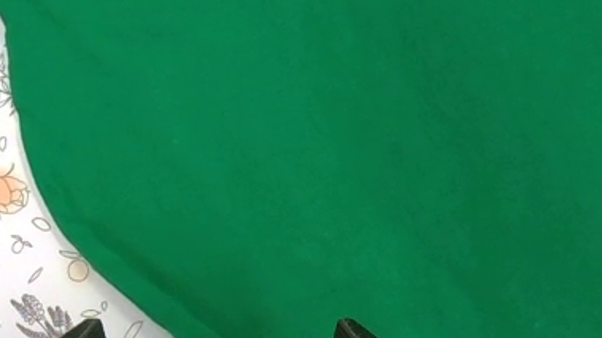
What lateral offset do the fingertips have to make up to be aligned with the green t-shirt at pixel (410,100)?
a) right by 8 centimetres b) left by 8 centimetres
a)

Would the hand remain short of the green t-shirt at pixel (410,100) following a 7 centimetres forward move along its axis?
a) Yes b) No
a)

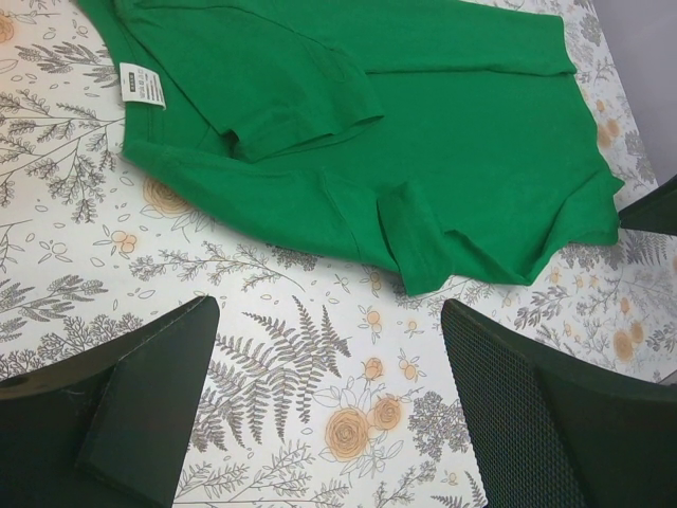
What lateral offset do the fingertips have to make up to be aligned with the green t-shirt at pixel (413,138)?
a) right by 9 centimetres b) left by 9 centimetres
a)

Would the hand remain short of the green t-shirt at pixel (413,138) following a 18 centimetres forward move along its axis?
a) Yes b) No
a)

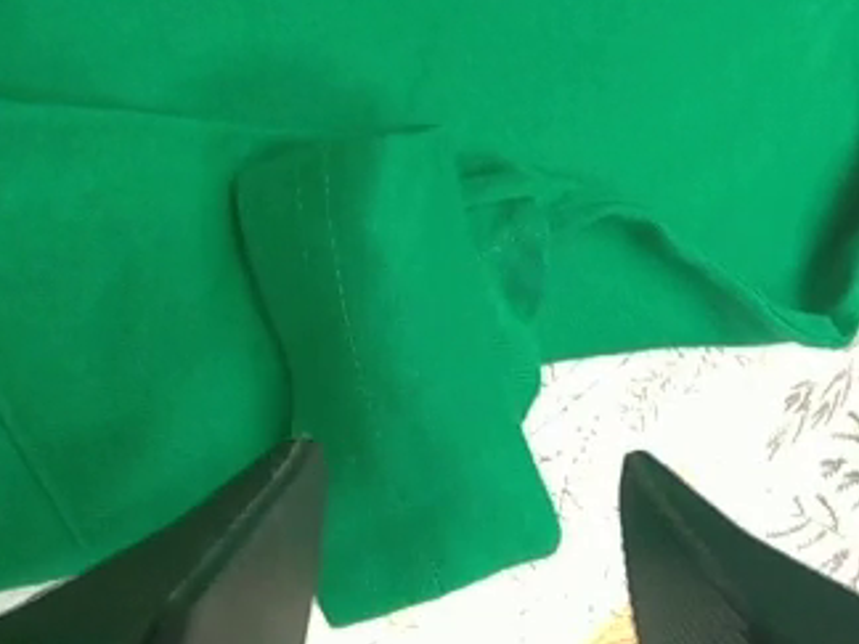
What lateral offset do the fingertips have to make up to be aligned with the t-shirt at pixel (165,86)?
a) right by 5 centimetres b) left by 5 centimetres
b)

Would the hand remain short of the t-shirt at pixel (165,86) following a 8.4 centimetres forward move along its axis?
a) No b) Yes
a)

